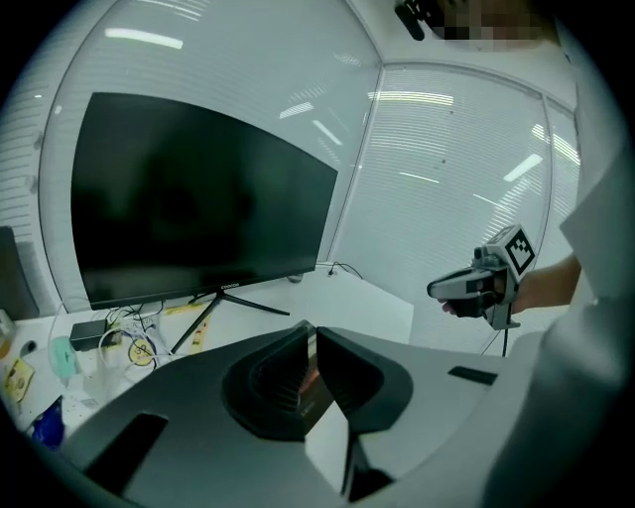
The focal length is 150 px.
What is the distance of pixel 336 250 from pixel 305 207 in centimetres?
65.6

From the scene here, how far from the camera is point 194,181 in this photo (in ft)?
0.651

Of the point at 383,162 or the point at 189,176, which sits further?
the point at 383,162

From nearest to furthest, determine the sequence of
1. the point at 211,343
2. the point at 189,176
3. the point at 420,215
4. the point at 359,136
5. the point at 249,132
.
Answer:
the point at 189,176 → the point at 249,132 → the point at 211,343 → the point at 420,215 → the point at 359,136

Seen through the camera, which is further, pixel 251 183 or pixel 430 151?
pixel 430 151

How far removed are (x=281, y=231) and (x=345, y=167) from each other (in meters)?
0.662

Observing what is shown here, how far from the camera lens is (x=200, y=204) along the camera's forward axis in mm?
221

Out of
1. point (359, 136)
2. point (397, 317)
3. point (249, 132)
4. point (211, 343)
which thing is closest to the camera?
point (249, 132)

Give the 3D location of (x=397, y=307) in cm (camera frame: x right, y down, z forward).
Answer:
(39.5, 25.8, 65.4)

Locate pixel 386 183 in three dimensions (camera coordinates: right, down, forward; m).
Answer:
(0.414, -0.421, 0.788)

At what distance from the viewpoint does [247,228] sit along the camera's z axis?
309 millimetres

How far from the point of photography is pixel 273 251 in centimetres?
38.6

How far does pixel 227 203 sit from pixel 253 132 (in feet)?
0.499

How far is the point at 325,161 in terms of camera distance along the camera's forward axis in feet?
2.132

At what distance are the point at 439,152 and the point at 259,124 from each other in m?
0.884

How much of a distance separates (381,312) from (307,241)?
1.425 ft

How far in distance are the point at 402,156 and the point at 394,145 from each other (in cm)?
9.1

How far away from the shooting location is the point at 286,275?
457 mm

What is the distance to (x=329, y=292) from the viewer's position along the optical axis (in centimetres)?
64.4

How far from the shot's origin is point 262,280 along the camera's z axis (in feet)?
1.283

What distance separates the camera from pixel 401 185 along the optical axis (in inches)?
29.11

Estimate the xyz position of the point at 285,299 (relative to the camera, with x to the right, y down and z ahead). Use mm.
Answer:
(-110, 161, 515)

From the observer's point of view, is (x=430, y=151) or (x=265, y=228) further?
(x=430, y=151)
